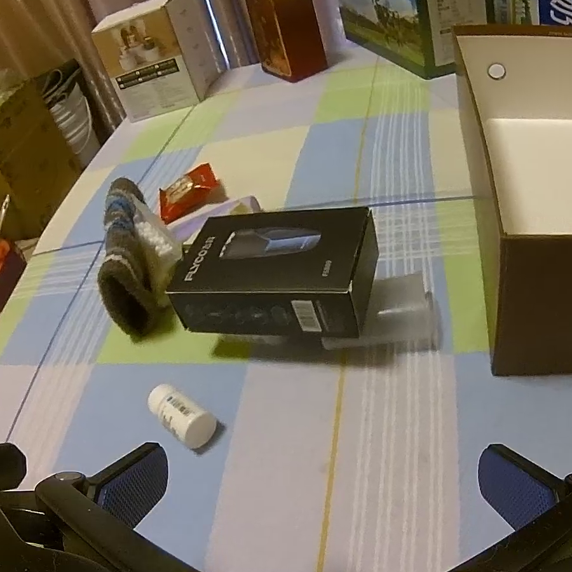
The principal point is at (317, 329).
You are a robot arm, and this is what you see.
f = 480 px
Question: What are the camera-frame x, y, z coordinates of the red packet, in millimeters? The axes are x right, y up, z backward.
Answer: (-136, 148, -460)

